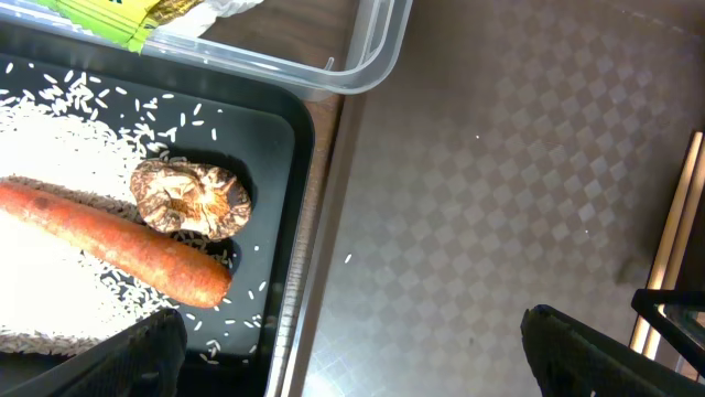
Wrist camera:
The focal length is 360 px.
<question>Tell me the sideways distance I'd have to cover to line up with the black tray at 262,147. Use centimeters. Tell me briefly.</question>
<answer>5.7 centimetres left, approximately.</answer>
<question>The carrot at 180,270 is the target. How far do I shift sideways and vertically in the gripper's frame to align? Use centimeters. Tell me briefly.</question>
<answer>Go 9.3 centimetres left and 4.6 centimetres down.</answer>
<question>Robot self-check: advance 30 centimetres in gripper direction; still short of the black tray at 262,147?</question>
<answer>no</answer>
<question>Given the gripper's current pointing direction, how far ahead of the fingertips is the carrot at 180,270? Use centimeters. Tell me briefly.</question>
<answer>Approx. 8.3 centimetres.</answer>
